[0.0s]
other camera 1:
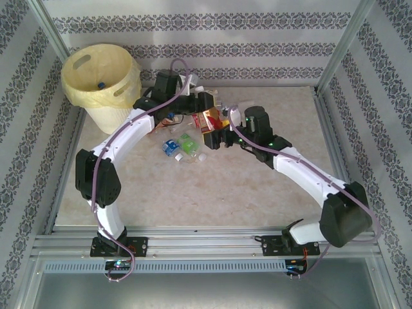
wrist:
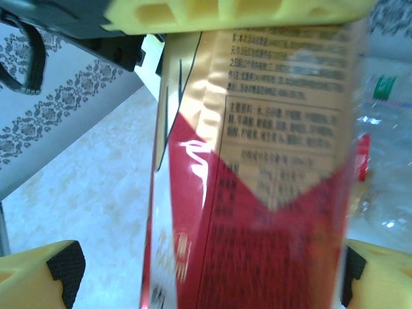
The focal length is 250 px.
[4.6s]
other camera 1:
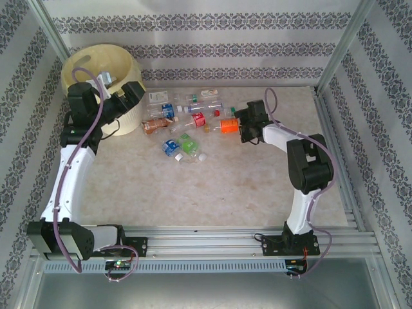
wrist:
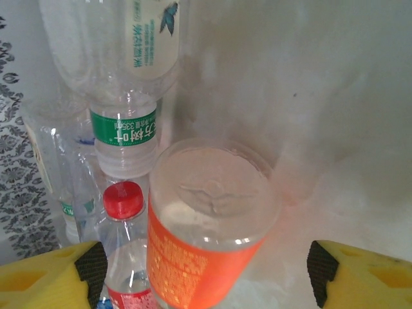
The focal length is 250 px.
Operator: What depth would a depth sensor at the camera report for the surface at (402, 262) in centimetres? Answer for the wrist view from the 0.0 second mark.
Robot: 7.2 cm
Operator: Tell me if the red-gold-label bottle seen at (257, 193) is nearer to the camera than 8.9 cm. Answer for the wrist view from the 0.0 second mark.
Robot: Yes
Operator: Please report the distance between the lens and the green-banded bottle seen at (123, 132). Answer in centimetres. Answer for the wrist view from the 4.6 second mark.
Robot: 14.7 cm
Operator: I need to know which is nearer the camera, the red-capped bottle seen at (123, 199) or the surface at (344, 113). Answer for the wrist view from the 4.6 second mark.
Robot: The surface at (344, 113)
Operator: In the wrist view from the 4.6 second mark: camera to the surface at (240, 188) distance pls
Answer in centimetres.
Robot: 11.1 cm
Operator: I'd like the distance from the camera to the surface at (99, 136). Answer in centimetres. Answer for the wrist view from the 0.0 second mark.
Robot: 60.4 cm
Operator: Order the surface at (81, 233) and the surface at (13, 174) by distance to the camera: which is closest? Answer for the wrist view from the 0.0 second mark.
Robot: The surface at (81, 233)
